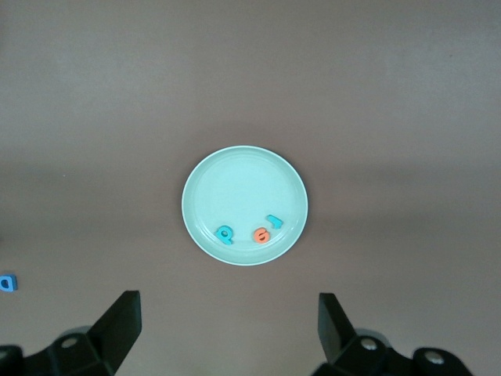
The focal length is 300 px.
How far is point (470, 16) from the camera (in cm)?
42.1
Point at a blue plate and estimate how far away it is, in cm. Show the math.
Pixel: (244, 205)
Edge pixels: (182, 205), (307, 205)
Size in the image = 307 - 182 = 125 px
Actual size ≈ 19.7 cm
Distance from the camera = focal length × actual size / size in the image = 300 × 19.7 / 125 = 47.3 cm
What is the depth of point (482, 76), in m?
0.438
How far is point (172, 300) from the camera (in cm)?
55.0
